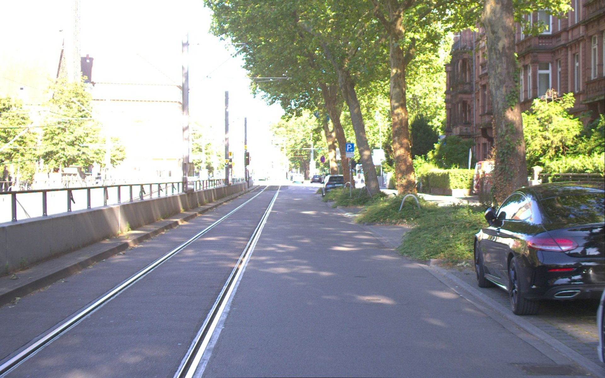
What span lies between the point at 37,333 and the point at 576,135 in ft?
114

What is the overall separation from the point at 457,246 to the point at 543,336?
7.47 meters

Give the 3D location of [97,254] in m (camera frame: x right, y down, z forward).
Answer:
(-3.48, 1.18, 18.55)

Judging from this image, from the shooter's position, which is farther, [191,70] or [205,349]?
[191,70]

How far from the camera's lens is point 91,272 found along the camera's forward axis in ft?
55.4

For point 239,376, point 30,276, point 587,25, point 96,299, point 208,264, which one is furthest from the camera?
point 587,25

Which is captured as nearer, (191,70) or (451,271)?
(451,271)

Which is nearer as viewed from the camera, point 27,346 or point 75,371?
point 75,371

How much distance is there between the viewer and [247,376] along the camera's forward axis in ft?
26.8

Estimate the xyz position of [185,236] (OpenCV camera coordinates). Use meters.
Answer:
(-2.79, 1.23, 26.13)

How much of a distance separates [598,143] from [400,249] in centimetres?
2012

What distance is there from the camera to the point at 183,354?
915 centimetres

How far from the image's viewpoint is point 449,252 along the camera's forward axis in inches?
708

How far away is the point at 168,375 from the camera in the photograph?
828cm

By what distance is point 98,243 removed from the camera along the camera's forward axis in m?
20.6

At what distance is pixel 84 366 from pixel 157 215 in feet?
69.4

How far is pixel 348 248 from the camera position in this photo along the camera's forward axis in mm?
22584

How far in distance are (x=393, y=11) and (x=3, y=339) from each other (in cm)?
3168

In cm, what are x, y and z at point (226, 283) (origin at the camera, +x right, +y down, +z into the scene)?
(-104, 137, 1513)

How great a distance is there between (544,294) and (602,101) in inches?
1630

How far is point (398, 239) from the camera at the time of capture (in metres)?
25.6

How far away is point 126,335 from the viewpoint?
33.3ft

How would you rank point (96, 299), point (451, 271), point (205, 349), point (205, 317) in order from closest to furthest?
1. point (205, 349)
2. point (205, 317)
3. point (96, 299)
4. point (451, 271)
